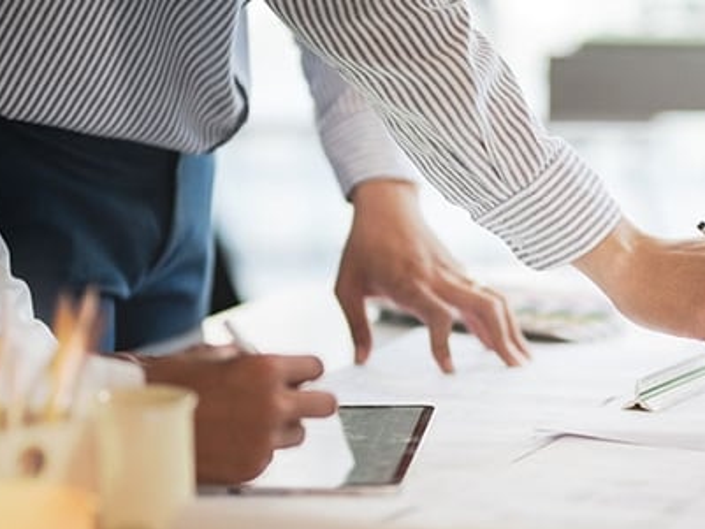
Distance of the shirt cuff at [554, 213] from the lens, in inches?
Around 83.1 in.
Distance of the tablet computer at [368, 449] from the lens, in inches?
Around 72.3 in.
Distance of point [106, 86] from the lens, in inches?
Around 86.1 in.
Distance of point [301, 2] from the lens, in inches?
Around 81.0 in.
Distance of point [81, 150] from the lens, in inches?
Around 88.9 in.
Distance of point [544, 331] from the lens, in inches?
Around 93.4 in.
